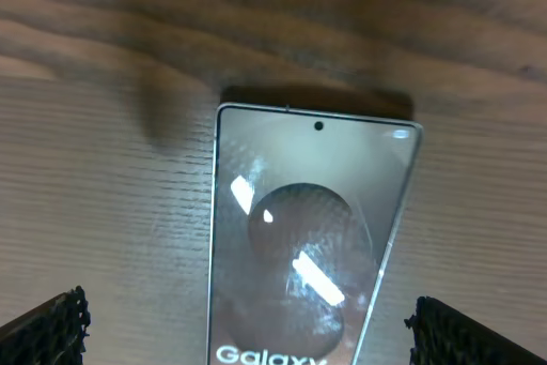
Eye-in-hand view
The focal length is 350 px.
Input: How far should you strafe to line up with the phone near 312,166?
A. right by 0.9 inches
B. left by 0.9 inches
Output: A
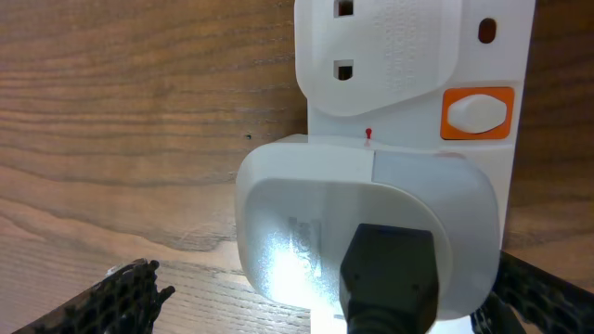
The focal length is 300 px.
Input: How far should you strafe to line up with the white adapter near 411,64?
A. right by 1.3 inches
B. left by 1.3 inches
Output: A
